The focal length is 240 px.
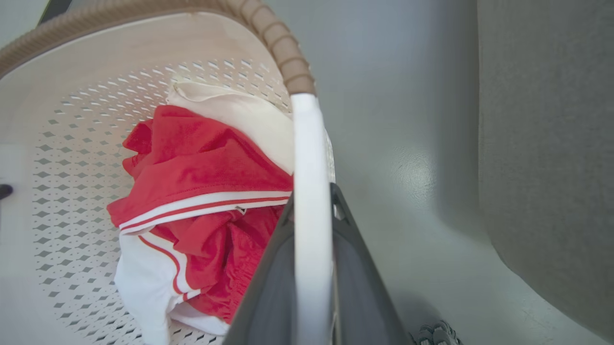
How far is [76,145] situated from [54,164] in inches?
0.94

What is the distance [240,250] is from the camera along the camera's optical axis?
169 millimetres

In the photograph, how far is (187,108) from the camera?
0.18 m

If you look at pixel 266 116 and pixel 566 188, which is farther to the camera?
pixel 266 116

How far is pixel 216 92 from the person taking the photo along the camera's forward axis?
6.97 inches

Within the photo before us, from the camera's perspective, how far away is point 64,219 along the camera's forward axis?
0.21 metres

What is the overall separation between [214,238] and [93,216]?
0.507ft

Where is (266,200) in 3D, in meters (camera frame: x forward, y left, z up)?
(0.174, 0.030, -0.021)

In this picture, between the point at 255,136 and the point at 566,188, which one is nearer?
the point at 566,188

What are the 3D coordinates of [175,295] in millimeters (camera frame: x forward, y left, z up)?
(173, 99, -94)

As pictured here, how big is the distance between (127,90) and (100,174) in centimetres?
10.5

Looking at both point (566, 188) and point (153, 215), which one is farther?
point (153, 215)

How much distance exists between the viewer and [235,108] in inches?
6.93

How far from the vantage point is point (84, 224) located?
0.22 m

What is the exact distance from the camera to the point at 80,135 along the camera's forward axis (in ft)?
0.67

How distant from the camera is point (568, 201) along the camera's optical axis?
115 millimetres

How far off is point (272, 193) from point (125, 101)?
5.98 inches

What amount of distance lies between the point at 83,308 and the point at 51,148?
143mm

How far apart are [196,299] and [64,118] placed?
18.6 cm

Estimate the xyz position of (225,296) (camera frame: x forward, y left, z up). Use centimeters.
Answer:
(16.9, 6.0, -9.2)

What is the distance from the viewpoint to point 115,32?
12.7 cm
